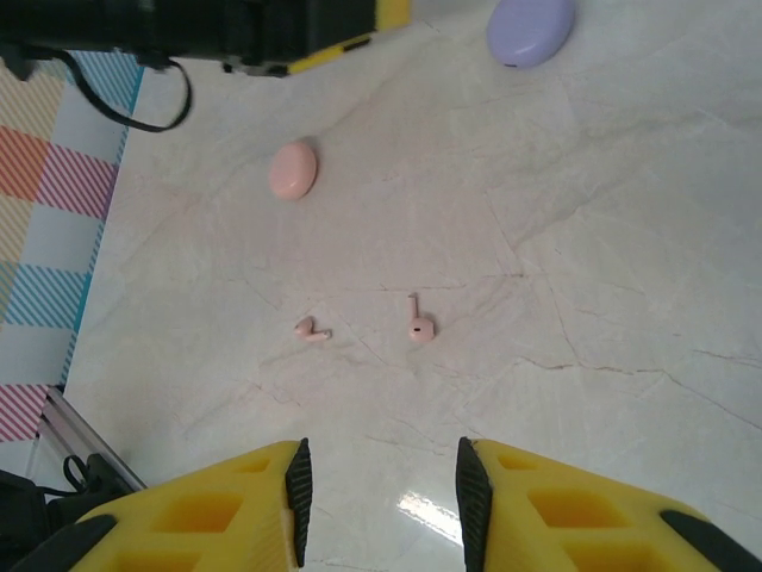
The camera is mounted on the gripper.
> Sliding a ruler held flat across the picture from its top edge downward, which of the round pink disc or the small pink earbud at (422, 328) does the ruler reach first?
the round pink disc
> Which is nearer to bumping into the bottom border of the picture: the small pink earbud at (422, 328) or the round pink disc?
the small pink earbud
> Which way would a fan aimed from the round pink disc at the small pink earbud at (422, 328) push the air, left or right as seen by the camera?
right
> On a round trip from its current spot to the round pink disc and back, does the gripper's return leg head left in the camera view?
no
